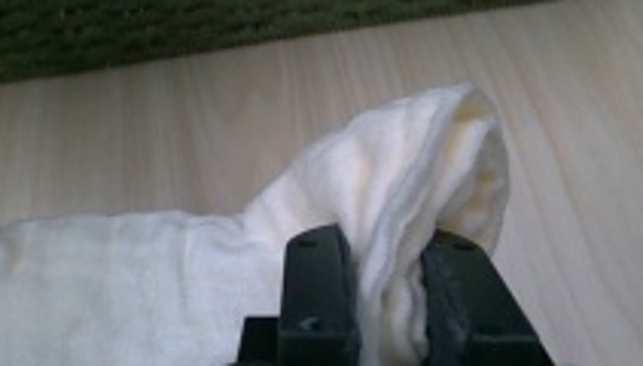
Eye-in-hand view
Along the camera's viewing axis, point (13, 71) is 31.0 cm out.
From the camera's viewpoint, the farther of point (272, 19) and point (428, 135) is point (272, 19).
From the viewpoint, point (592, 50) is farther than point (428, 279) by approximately 22.4 cm.
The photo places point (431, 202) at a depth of 9.7 cm.
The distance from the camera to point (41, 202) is 27.5 cm.
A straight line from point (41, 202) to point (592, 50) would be 25.5 cm long.
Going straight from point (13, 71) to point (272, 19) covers 12.3 cm.
